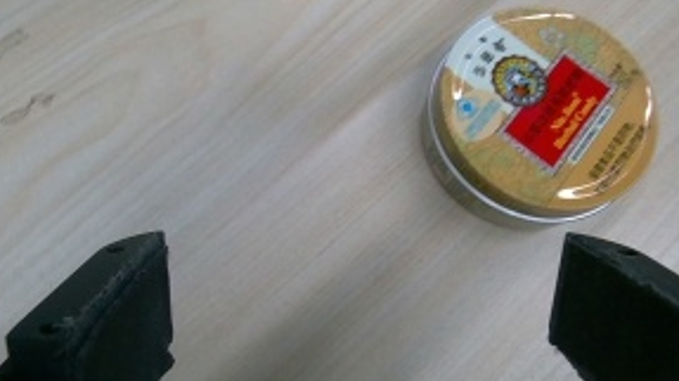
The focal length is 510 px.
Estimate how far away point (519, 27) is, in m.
0.163
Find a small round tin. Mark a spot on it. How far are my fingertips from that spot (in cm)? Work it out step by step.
Where the fingertips would meet: pixel (363, 259), depth ≈ 11.2 cm
Small round tin: pixel (540, 128), depth ≈ 15.4 cm
Forward = object depth - fingertip depth = 15.4 - 11.2 = 4.2 cm
Right of the fingertips ≈ 5.8 cm
Down from the fingertips ≈ -3.7 cm
Distance = √(forward² + right² + down²) = √(4.2² + 5.8² + (-3.7)²) = 8.1 cm
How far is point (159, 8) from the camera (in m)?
0.182
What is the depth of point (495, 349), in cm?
16.0
